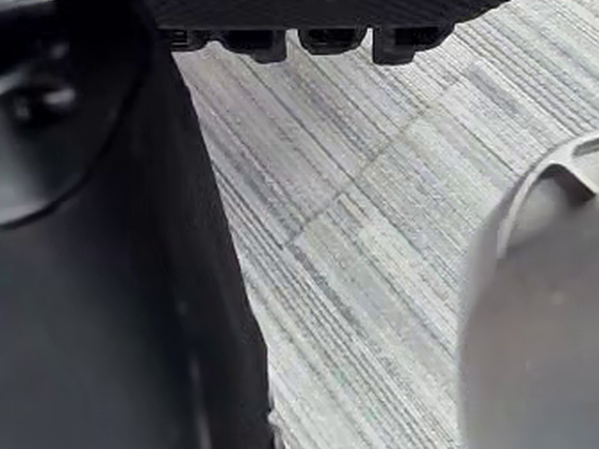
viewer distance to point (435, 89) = 21.3 in
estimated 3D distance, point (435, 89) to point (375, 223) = 5.8 in
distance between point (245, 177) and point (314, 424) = 10.3 in
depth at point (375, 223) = 21.8 in
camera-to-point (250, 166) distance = 23.5 in
